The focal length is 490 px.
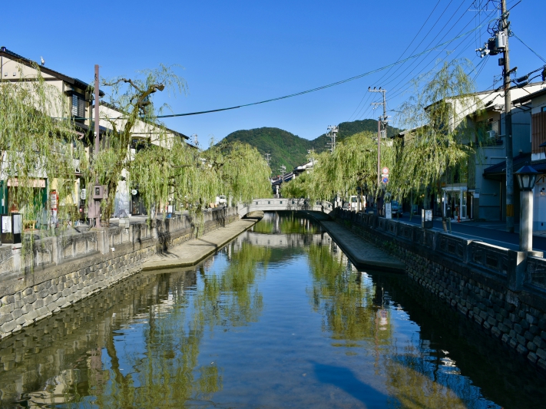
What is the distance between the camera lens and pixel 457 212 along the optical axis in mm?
40567

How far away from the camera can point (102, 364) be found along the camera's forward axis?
11444 millimetres

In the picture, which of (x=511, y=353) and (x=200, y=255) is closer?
(x=511, y=353)

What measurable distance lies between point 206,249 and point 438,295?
16495 mm

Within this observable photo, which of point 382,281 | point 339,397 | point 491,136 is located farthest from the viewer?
point 491,136

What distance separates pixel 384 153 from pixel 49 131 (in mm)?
30262

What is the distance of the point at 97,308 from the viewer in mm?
16576

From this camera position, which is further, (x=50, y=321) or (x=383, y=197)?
(x=383, y=197)

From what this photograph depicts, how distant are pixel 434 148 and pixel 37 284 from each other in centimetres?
1752

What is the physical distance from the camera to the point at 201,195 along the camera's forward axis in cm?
2730

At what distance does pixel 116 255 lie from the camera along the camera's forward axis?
20875mm

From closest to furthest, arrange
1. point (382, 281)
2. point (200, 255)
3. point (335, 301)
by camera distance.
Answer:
point (335, 301)
point (382, 281)
point (200, 255)

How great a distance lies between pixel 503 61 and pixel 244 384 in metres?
22.1

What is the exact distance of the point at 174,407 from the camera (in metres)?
9.06

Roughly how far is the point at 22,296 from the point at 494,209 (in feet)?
113

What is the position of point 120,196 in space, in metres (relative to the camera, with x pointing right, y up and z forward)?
(-13.46, 0.68, 43.60)

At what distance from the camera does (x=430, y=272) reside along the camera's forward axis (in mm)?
19673

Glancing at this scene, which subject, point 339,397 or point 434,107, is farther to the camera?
point 434,107

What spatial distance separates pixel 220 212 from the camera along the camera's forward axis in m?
48.7

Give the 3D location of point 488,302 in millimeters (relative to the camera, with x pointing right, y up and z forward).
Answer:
(5990, -2739, 13547)

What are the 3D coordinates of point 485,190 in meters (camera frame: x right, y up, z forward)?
(16.49, 1.07, 37.70)

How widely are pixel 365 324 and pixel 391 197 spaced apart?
20.4 meters

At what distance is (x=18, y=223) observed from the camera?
1305 cm
